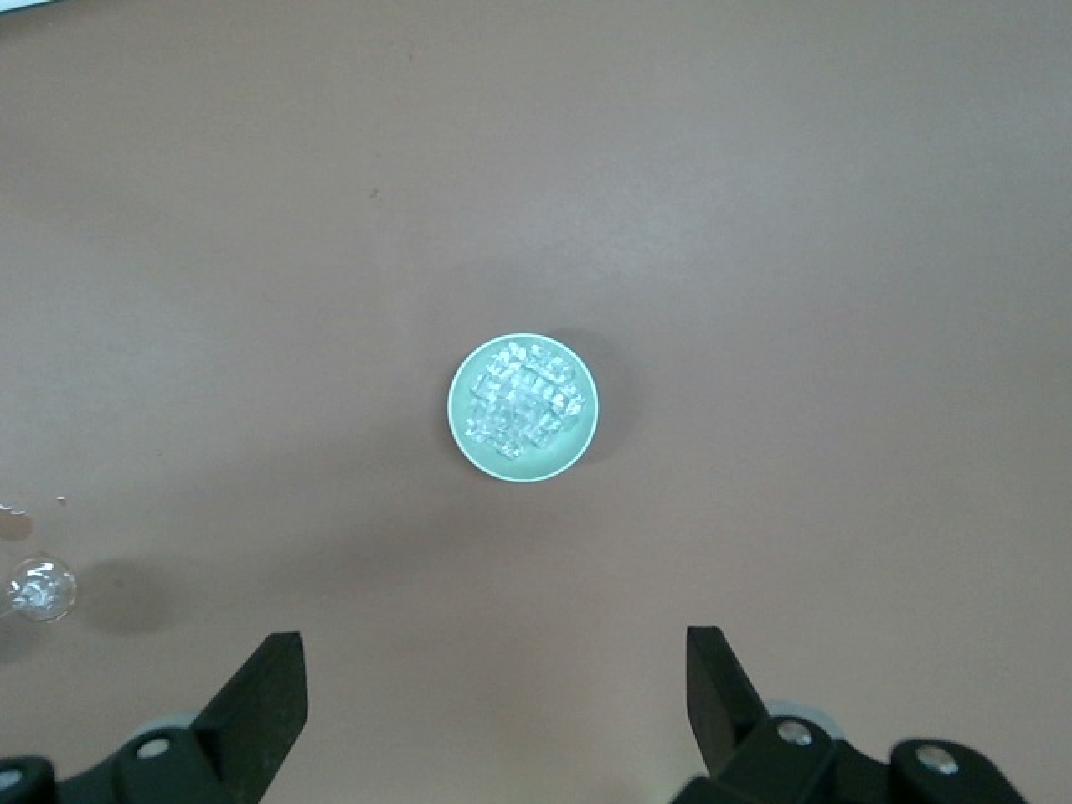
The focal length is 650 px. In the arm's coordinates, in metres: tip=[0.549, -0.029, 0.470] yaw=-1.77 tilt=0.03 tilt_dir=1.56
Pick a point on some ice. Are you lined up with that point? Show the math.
Ice: pixel (520, 406)
Spot straight below the gripper: (538, 411)
Gap right in the image ≈ -0.017 m
Gap up in the image ≈ 0.006 m
Image right, in the arm's axes = (cos(yaw), sin(yaw)) = (cos(-1.77), sin(-1.77)) = (-0.198, -0.980)
Image up, in the arm's axes = (-sin(yaw), cos(yaw)) = (0.980, -0.198)
Move = gap right * image right + gap up * image up = -0.017 * (-0.198, -0.980) + 0.006 * (0.980, -0.198) = (0.009, 0.015) m
Target = tip + move = (0.549, -0.029) + (0.009, 0.015) = (0.558, -0.014) m
Distance to move = sqrt(0.009^2 + 0.015^2) = 0.017 m
Lined up (within 0.02 m)? 0.017 < 0.02, so yes
